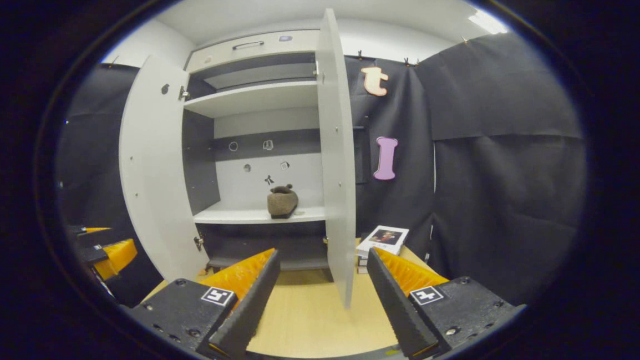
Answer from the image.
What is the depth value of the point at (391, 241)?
26.7 inches.

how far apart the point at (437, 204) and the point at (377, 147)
23.9 inches.

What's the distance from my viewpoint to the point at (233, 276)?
3.5 inches.

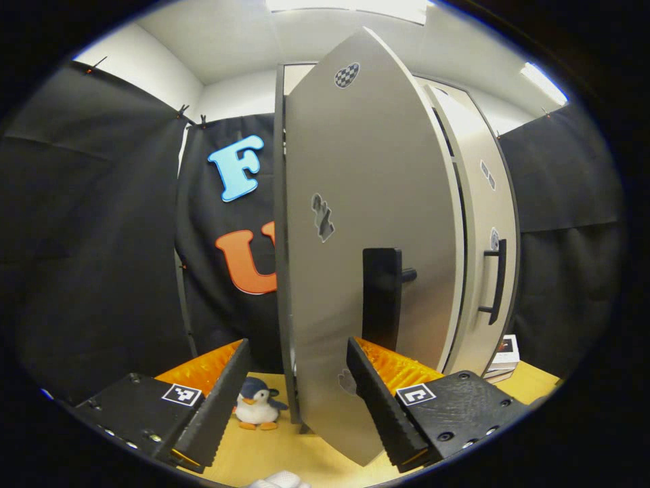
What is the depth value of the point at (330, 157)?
10.1 inches.

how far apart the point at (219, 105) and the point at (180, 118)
12.6 inches.

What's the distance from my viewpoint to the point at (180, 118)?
28.1 inches.

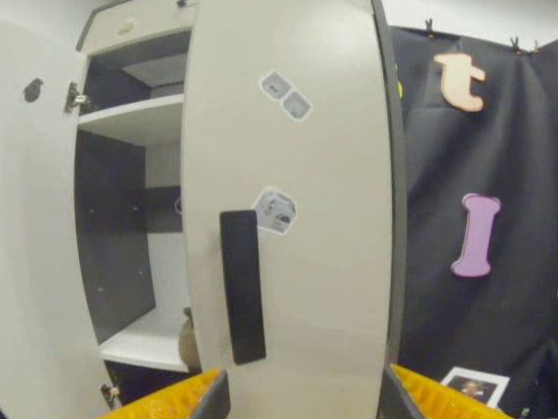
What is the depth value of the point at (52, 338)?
12.9 inches.

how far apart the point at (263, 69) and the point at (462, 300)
37.2 inches.

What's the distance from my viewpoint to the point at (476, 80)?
35.5 inches.

